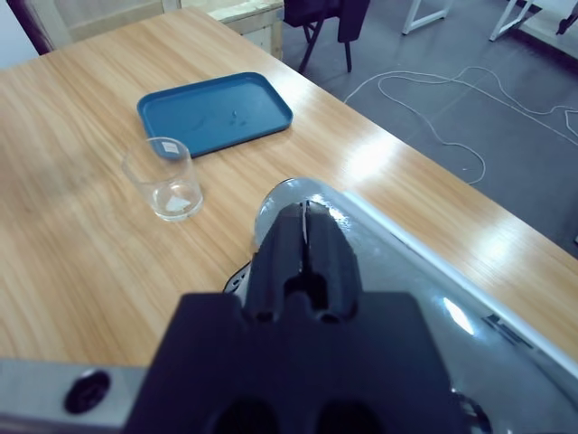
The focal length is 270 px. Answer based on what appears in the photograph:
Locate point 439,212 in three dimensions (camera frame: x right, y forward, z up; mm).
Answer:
(217, 407, 27)

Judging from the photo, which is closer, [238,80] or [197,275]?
[197,275]

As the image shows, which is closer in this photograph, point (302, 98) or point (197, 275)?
point (197, 275)

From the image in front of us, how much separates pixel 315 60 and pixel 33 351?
7.453ft

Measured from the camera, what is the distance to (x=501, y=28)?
2456mm

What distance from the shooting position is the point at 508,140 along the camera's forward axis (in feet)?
5.664

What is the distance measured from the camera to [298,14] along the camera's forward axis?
1.448m

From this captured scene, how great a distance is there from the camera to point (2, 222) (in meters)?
0.336

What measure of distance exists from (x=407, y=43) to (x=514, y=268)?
2599 mm

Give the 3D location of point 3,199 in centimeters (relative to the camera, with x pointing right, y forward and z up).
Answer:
(-40.2, 35.3, 4.2)

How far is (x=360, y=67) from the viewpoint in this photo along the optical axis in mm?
2016

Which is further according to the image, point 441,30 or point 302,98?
point 441,30

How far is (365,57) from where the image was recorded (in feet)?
6.871

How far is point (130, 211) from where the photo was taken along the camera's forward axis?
0.361 meters

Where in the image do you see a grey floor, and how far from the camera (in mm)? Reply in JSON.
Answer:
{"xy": [470, 117], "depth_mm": 1815}

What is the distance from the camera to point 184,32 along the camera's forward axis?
0.607m

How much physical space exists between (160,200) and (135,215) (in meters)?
0.073

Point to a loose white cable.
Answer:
[434, 79]

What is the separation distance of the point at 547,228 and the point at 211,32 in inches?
69.25
